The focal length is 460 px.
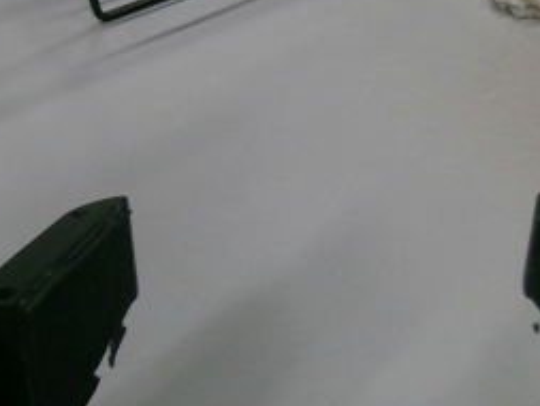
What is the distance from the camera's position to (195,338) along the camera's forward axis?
142 mm

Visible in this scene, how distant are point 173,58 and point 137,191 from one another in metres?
0.075

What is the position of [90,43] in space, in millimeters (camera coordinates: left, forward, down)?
(83, 214, -74)

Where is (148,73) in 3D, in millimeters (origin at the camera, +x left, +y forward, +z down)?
(54, 205, -57)

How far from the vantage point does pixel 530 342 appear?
0.148 meters

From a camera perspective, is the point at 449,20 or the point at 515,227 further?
the point at 449,20

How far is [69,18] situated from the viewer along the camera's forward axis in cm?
22.3

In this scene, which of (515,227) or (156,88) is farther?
(156,88)

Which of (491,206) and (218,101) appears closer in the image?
(491,206)

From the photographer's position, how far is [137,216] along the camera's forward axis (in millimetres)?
164

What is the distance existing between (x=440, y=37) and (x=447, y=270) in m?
0.137

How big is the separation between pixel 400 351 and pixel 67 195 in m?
0.125

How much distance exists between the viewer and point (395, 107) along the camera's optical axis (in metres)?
0.204

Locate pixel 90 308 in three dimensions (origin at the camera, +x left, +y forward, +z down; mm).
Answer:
(29, 77, 17)

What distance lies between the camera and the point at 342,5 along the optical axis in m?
0.247

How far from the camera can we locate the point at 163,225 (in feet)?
0.535

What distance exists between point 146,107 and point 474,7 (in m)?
0.193

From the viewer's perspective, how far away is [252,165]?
0.181 m

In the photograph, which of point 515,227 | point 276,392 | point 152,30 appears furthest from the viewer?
point 152,30

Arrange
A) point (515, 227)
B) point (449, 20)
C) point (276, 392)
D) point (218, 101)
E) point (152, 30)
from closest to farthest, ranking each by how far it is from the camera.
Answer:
point (276, 392) → point (515, 227) → point (218, 101) → point (152, 30) → point (449, 20)

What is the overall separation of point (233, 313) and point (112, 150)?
8.1cm

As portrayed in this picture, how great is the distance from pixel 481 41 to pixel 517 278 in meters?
0.138

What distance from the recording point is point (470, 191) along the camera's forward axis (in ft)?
0.594
